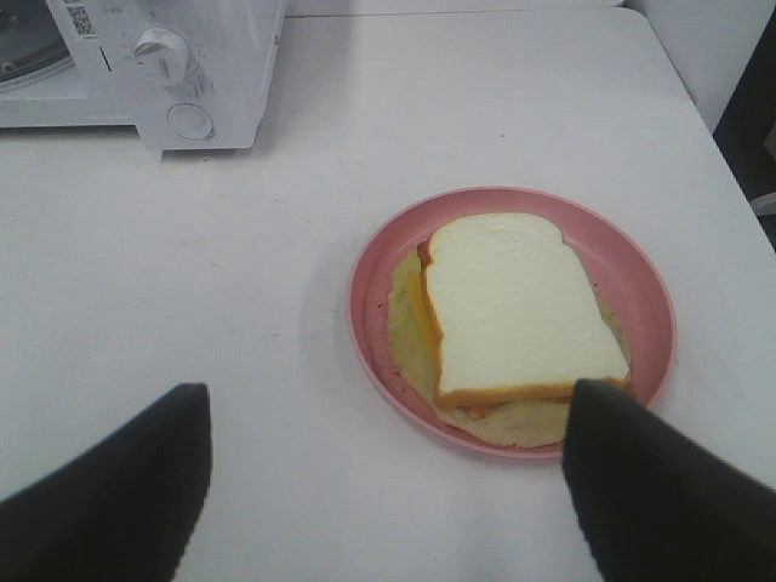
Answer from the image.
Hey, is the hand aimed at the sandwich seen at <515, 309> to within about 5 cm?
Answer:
No.
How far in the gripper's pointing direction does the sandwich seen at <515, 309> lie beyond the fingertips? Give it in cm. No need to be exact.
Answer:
Roughly 23 cm.
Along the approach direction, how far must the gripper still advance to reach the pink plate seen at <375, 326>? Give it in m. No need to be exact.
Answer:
Roughly 0.27 m.
